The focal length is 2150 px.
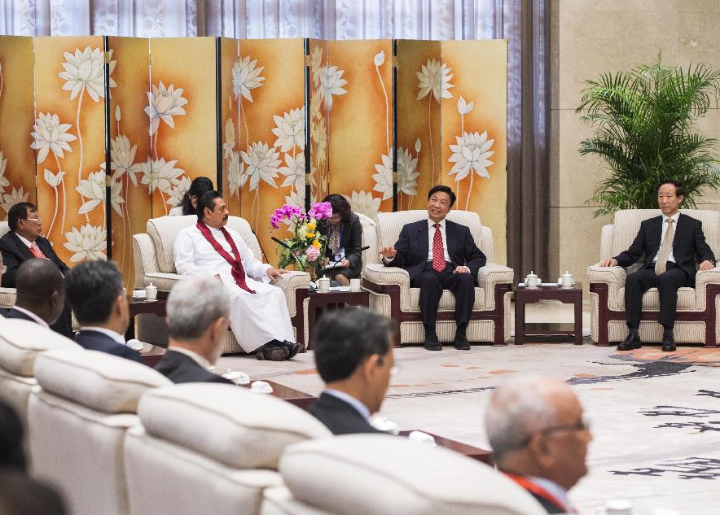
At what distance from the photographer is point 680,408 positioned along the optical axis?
440 inches

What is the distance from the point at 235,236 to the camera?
1570 cm

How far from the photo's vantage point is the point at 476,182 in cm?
2000

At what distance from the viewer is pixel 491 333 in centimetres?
1623

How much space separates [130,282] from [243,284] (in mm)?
4532

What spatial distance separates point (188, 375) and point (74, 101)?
1334 cm

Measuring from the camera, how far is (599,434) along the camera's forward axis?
9.93 metres

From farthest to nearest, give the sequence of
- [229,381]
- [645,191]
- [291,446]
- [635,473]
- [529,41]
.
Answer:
[529,41]
[645,191]
[635,473]
[229,381]
[291,446]

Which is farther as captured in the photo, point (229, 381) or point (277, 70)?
point (277, 70)

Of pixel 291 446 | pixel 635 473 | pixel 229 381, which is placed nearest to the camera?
pixel 291 446

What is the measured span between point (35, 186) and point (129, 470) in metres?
14.7

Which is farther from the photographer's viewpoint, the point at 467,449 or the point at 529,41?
the point at 529,41

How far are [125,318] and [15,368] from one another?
4.01 feet

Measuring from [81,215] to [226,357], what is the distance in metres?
3.80

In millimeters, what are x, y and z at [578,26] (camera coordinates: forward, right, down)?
(21735, 2211, -2338)

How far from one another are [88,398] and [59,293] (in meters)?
2.98

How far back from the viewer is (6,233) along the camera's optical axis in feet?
48.6

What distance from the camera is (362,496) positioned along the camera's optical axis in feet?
8.63

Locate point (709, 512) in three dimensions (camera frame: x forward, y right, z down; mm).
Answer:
(7278, 1184, 866)

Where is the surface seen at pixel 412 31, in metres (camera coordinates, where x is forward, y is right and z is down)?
(22.07, 0.54, -2.32)

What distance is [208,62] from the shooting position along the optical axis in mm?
18916

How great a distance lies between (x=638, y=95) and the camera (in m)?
19.1

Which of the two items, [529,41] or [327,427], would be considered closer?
[327,427]
